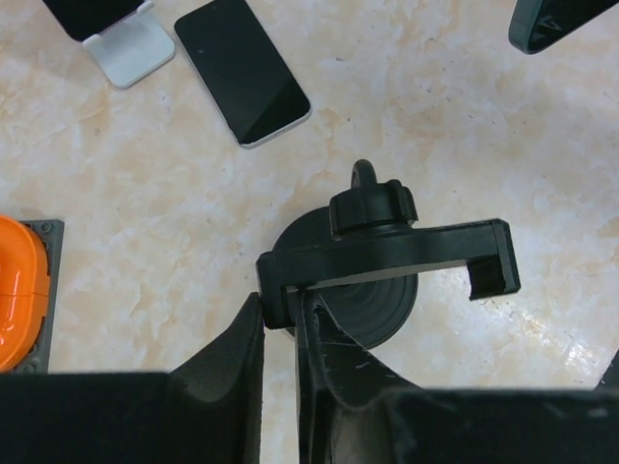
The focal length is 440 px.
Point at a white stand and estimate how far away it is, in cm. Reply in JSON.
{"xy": [130, 50], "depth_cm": 39.8}
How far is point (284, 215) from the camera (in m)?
0.355
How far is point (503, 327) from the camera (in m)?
0.321
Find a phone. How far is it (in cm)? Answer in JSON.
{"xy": [252, 87], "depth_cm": 37.9}
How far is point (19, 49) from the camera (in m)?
0.418
